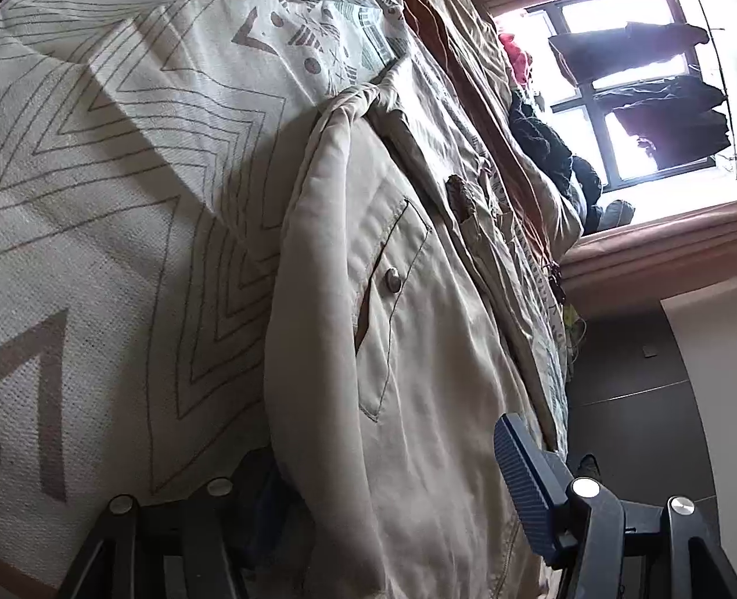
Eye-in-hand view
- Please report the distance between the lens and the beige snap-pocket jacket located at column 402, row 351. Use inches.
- Somewhere near 7.3 inches.
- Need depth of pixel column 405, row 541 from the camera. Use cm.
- It's 13.3 centimetres away.
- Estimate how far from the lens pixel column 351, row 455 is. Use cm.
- The depth is 8.9 centimetres.
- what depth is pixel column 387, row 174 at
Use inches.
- Approximately 9.5 inches.
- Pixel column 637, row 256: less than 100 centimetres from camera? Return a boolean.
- false
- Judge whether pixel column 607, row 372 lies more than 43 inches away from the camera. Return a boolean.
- true
